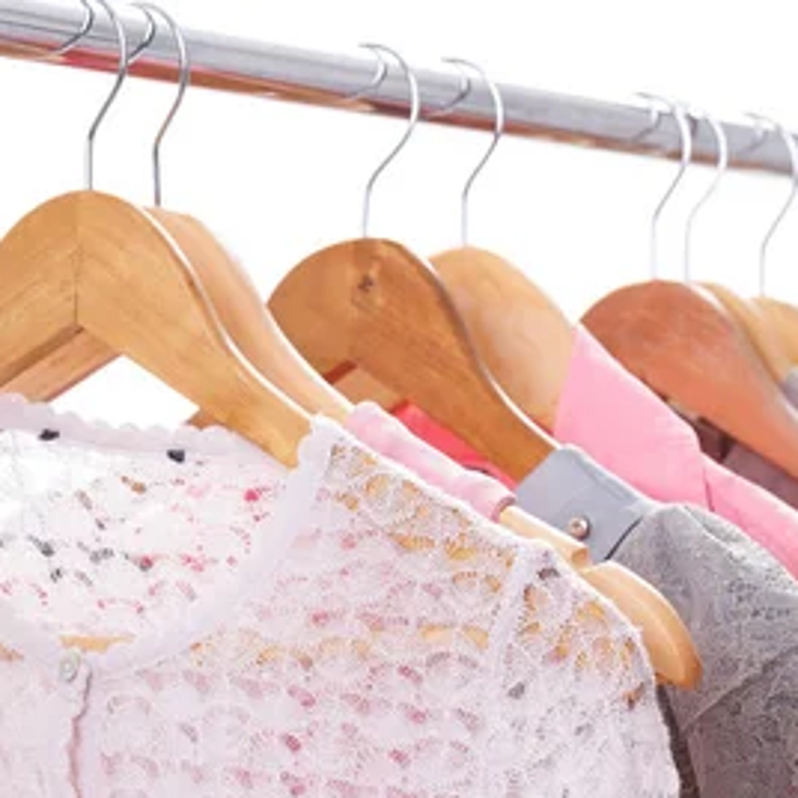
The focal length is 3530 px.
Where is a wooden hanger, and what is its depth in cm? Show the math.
Location: (451, 385)
Endpoints: (332, 248), (695, 683)
Size in the image = sqrt((695 - 332)**2 + (683 - 248)**2) = 567 px
Real size ~ 25.5 cm
Distance from the camera = focal length * real size / size in the image = 3530 * 25.5 / 567 = 158.8 cm
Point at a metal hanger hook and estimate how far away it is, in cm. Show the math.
Location: (406, 132)
Endpoints: (367, 236), (400, 55)
Size in the image = sqrt((400 - 367)**2 + (236 - 55)**2) = 184 px
Real size ~ 8.4 cm
Distance from the camera = focal length * real size / size in the image = 3530 * 8.4 / 184 = 161.2 cm
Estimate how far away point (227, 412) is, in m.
1.439
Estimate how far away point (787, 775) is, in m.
1.489
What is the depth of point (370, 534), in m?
1.439
